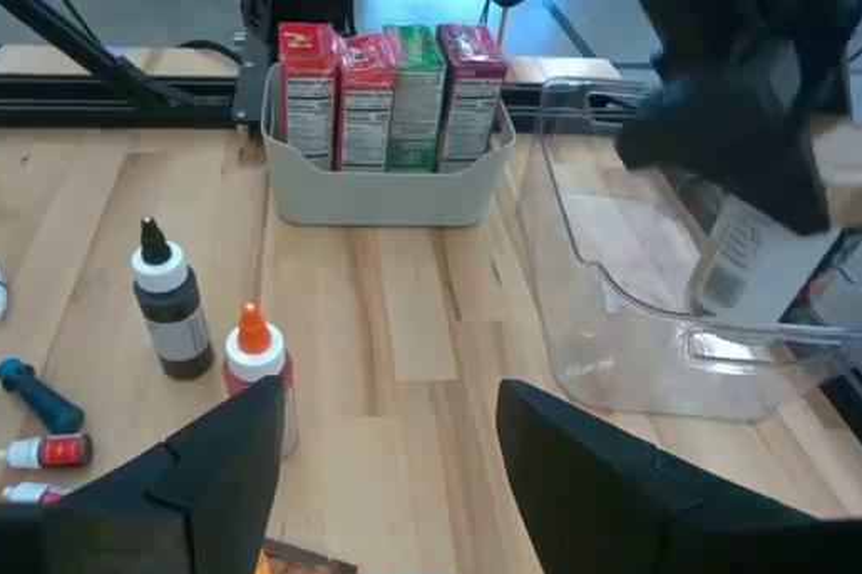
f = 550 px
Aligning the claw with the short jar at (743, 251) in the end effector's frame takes 8.1 inches right and 0.9 inches down.
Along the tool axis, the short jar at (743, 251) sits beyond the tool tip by 7.6 inches.
